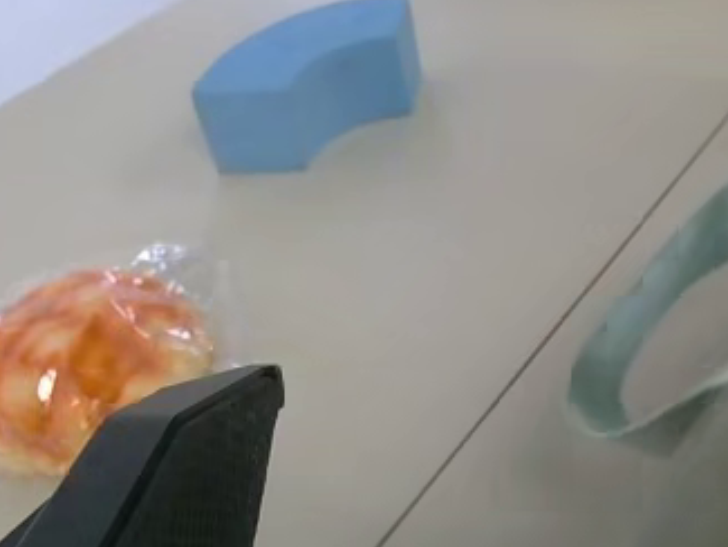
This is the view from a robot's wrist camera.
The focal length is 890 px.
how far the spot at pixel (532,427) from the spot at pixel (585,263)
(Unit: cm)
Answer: 9.6 cm
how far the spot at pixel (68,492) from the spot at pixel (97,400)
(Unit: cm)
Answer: 29.0 cm
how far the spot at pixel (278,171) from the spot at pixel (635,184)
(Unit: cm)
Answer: 18.8 cm
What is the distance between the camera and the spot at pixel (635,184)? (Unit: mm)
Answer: 430 mm
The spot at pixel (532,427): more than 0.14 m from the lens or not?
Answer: Yep
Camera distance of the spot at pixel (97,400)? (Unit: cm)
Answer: 35.0 cm
